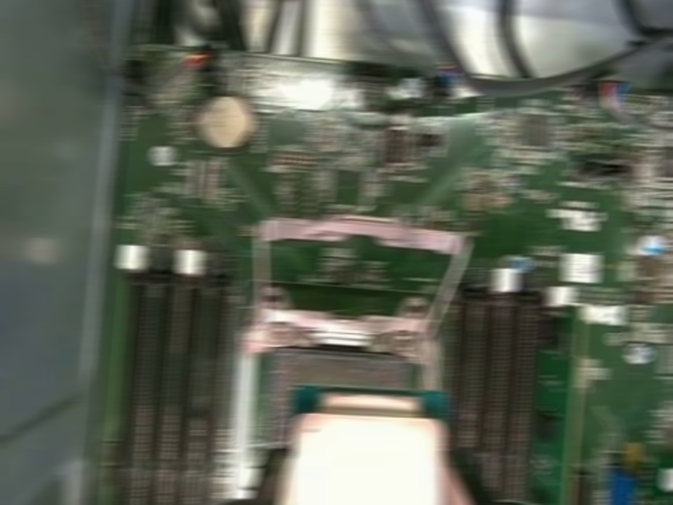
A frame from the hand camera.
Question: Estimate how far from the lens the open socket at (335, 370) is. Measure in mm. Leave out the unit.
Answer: 207

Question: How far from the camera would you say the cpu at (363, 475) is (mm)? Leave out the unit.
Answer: 149

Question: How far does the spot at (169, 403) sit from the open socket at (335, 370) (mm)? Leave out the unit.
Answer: 64

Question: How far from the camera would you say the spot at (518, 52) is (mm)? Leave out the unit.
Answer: 219

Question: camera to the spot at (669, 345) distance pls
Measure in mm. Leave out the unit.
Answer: 219

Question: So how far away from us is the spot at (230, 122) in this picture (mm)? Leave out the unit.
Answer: 204

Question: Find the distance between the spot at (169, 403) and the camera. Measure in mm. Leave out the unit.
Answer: 205

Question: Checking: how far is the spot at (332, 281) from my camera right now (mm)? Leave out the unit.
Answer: 211

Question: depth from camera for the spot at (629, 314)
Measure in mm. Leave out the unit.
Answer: 218

